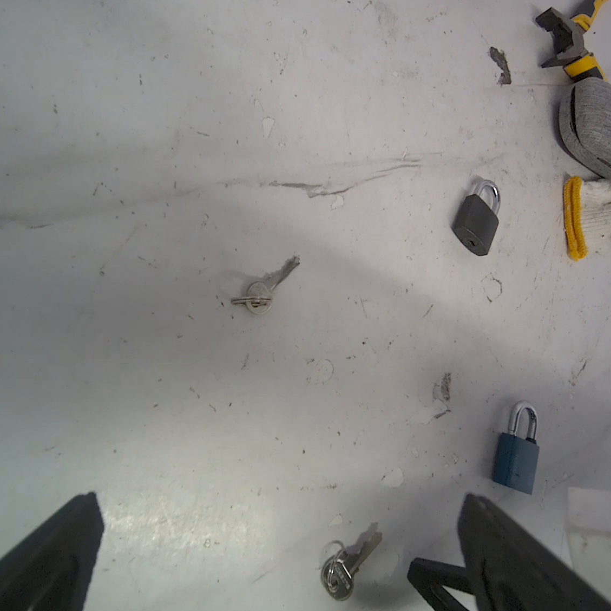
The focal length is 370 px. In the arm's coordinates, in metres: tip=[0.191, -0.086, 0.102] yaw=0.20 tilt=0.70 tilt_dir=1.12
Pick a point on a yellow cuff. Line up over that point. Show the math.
Yellow cuff: pixel (575, 218)
Going straight down, the gripper lands at: (194, 437)
Error right in the picture: about 0.334 m
Error up in the picture: about 0.143 m
Picture right, in the arm's axes = (cos(yaw), sin(yaw)) = (cos(0.20), sin(0.20)) = (0.980, 0.199)
Picture up, in the arm's axes = (-sin(yaw), cos(yaw)) = (-0.199, 0.980)
Move = error right * picture right + error up * picture up = 0.334 * (0.980, 0.199) + 0.143 * (-0.199, 0.980) = (0.299, 0.207) m
Goal = tip + move = (0.191, -0.086) + (0.299, 0.207) = (0.490, 0.121) m
Length of the move = sqrt(0.299^2 + 0.207^2) = 0.364 m
Lined up before moving (within 0.02 m)? 0.364 >= 0.02, so no
